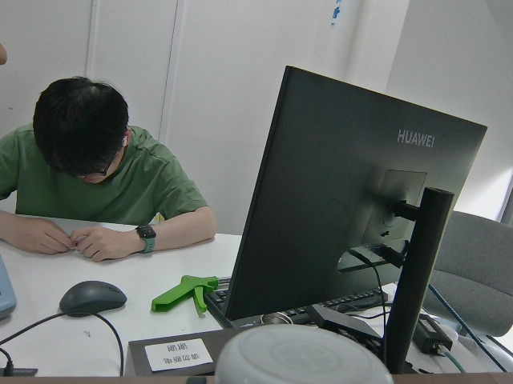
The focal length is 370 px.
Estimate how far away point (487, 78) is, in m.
1.805
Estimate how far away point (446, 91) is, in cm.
176.8
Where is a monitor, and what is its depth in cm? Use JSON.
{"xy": [351, 151], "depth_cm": 47.7}
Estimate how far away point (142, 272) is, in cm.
80.6
